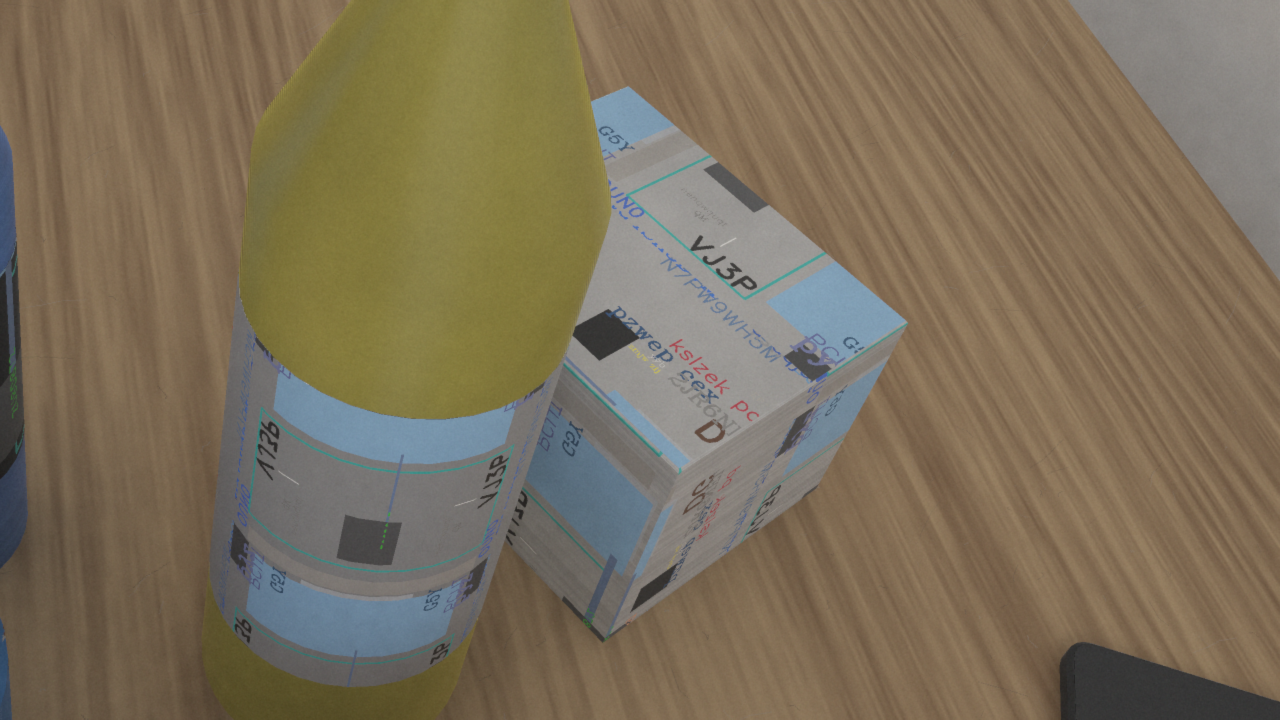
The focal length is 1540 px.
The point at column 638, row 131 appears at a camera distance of 51.3 centimeters.
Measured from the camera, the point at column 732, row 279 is 47.5 centimeters away.
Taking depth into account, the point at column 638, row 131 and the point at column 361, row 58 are 23.3 centimeters apart.
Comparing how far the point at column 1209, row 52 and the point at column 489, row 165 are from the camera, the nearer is the point at column 489, row 165.
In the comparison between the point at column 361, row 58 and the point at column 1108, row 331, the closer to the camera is the point at column 361, row 58.
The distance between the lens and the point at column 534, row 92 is 28.8 centimeters.
